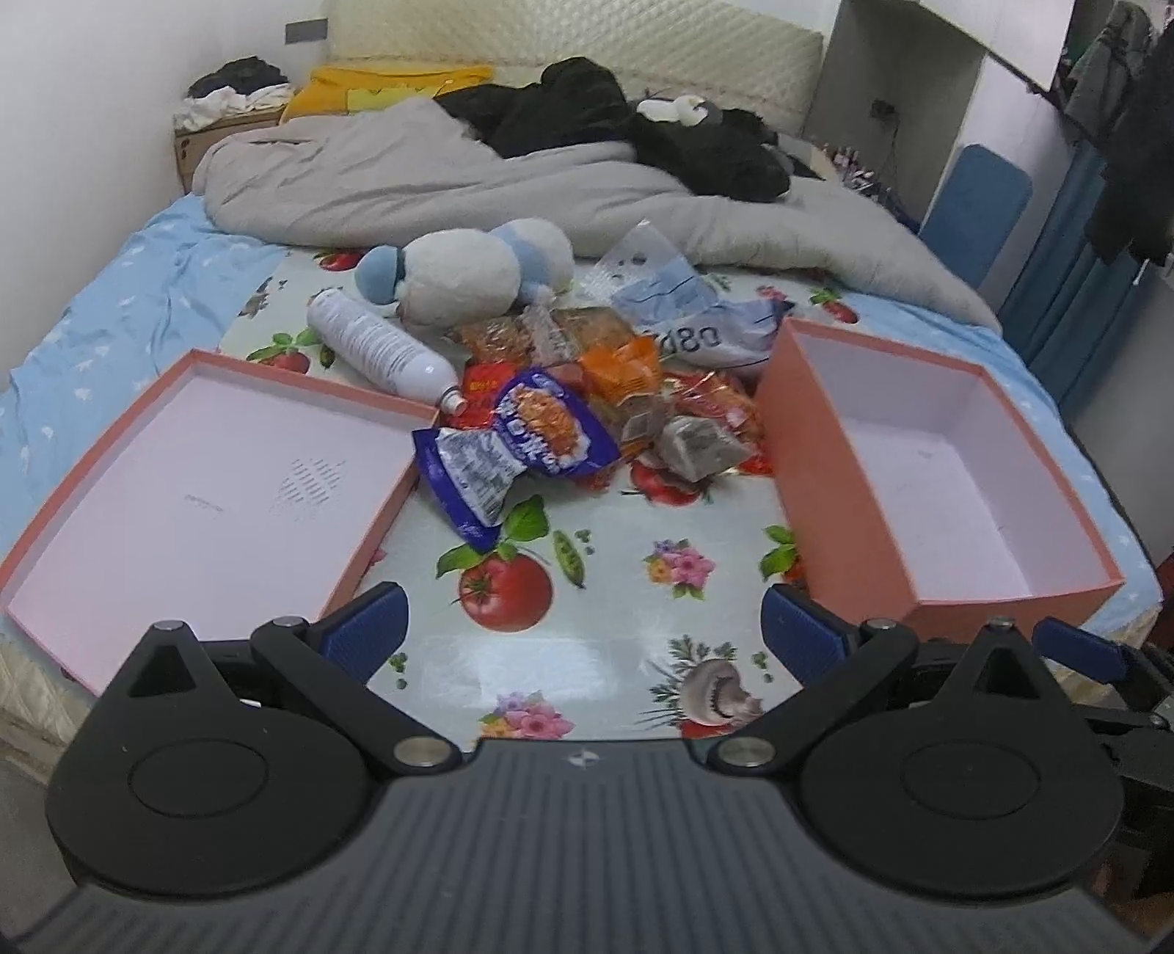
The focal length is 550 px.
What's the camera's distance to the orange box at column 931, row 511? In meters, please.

0.529 meters.

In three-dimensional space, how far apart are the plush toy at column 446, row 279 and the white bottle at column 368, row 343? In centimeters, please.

10.2 centimeters.

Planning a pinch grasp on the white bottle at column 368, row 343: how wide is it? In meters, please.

0.057 meters.

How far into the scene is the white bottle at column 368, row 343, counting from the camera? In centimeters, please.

49.7 centimeters.

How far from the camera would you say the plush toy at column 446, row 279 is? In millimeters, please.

526 millimeters.

